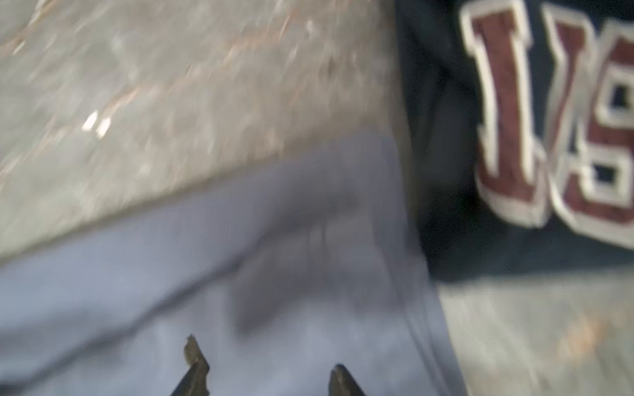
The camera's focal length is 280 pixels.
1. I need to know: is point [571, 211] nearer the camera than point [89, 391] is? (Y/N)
Y.
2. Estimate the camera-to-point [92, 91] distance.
121 mm.
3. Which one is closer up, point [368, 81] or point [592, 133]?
Point [592, 133].
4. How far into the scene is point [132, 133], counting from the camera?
123 mm.
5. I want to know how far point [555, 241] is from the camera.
104 mm.
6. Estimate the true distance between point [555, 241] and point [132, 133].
169 mm.
